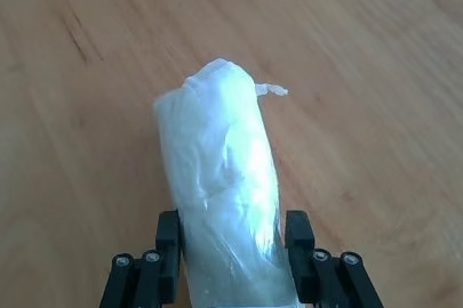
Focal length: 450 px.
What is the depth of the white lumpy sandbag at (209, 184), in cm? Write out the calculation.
Actual size: about 4.0 cm
Opposite edges: (171, 186), (276, 181)
Size in pixels = sqrt((276 - 171)^2 + (186 - 181)^2) = 105 px
Distance from the camera = focal length * actual size / size in pixels = 450 * 4.0 / 105 = 17.1 cm
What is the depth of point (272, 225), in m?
0.162
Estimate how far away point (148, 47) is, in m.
0.256
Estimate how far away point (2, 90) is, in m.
0.247
